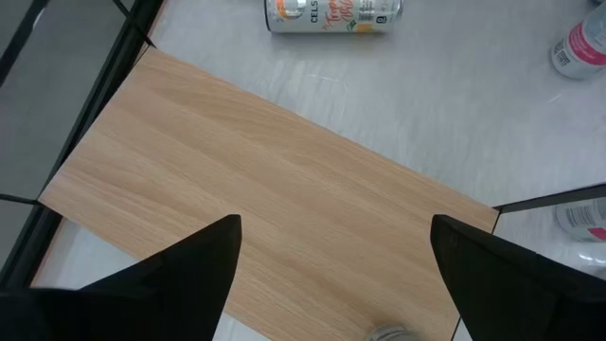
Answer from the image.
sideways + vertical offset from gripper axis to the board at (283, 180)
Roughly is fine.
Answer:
left: 1 inch, down: 2 inches
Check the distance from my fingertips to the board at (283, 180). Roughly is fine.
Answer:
7 inches
